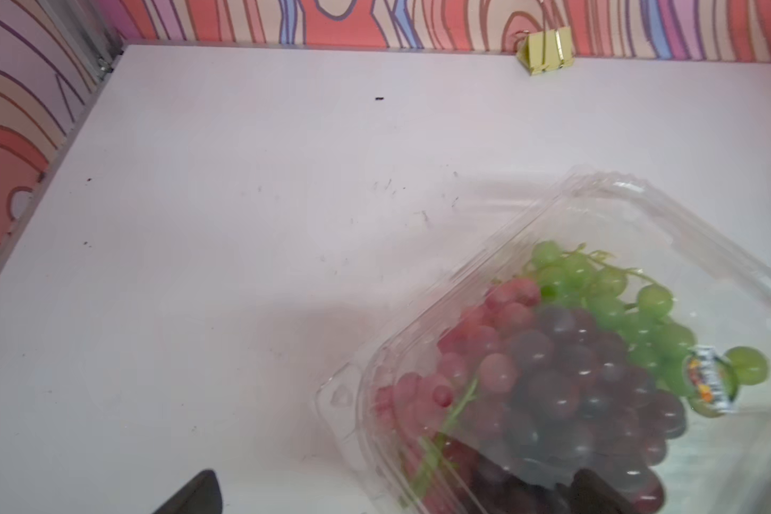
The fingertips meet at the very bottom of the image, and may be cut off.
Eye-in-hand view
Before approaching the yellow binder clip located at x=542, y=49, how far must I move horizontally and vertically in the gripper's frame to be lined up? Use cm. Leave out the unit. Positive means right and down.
[15.2, -12.9]
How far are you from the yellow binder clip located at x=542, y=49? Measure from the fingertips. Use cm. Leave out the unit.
41.7
